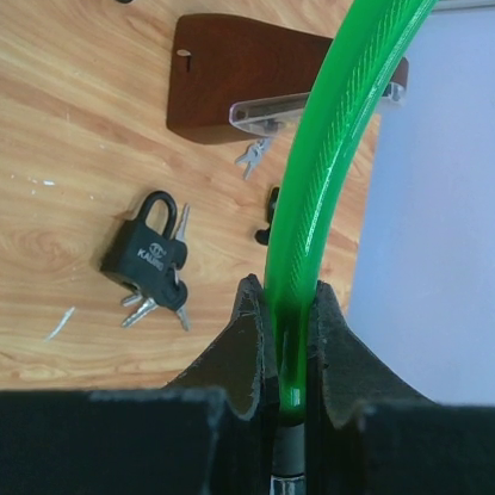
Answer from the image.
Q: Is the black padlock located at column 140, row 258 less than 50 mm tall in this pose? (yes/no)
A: Yes.
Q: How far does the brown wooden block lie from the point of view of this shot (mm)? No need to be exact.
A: 435 mm.
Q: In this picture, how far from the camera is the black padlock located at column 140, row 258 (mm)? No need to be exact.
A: 417 mm.
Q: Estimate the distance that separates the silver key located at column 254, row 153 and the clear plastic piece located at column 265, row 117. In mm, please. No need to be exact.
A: 142 mm.
